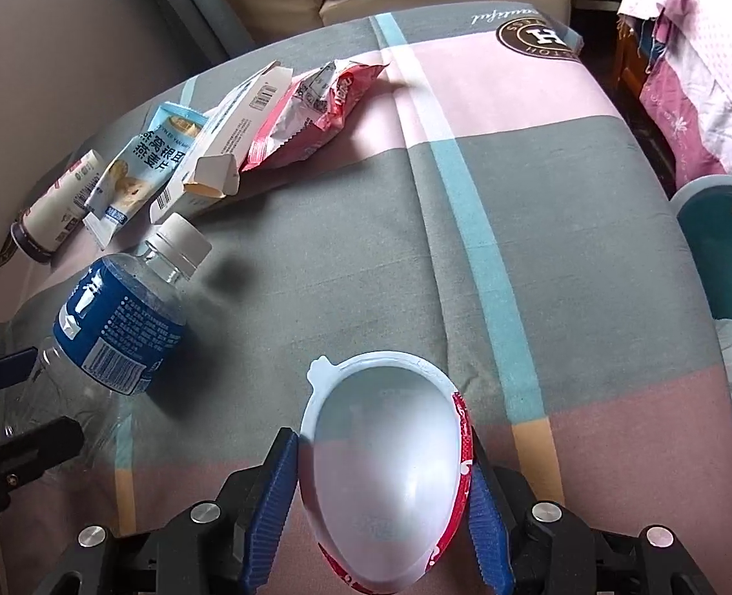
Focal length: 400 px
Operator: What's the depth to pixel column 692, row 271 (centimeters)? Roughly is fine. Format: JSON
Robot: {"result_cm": 14}
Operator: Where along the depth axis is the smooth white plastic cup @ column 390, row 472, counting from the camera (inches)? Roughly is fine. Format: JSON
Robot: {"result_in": 4}
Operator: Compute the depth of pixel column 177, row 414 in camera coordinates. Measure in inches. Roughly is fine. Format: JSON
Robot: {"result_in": 7}
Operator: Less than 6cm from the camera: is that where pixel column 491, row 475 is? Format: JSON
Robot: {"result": false}
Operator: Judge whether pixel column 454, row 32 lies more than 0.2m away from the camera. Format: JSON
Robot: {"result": true}
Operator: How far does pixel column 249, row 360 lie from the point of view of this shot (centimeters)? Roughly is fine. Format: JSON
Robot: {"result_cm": 18}
